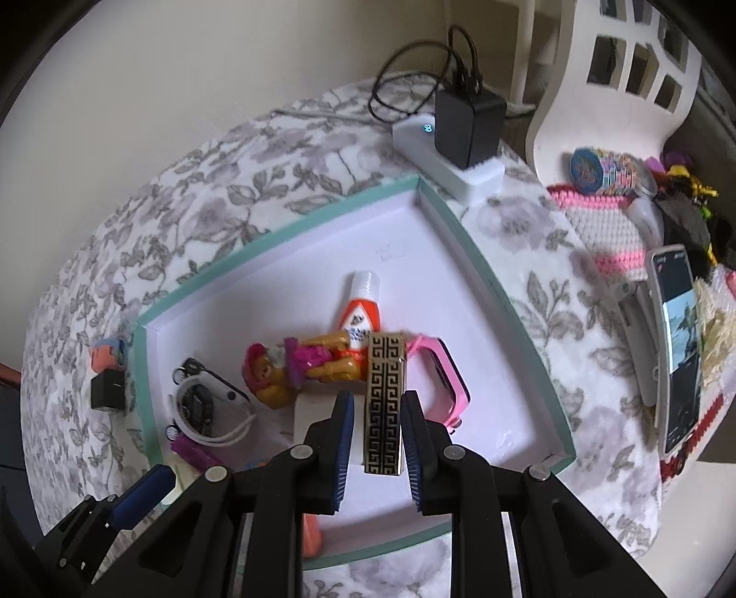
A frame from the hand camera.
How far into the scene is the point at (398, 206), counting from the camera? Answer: The point at (398, 206) sits about 225 mm away.
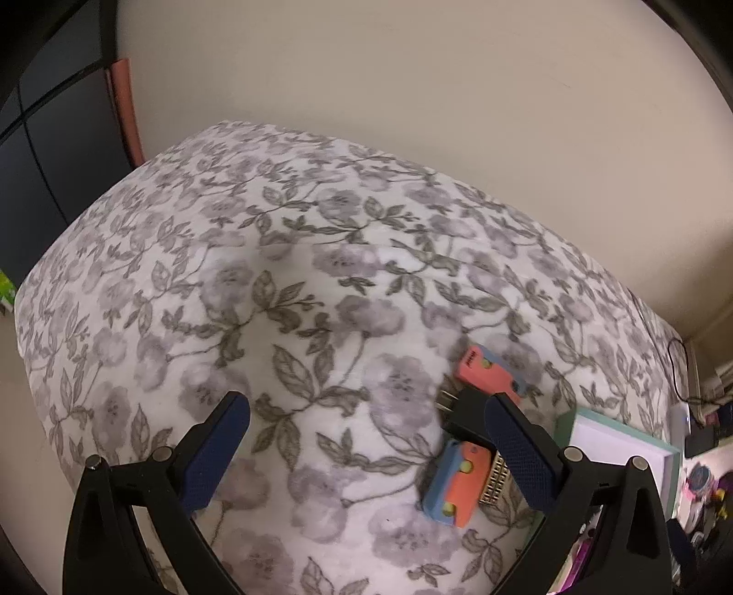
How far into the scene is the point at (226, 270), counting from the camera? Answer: The point at (226, 270) sits about 288 mm away.
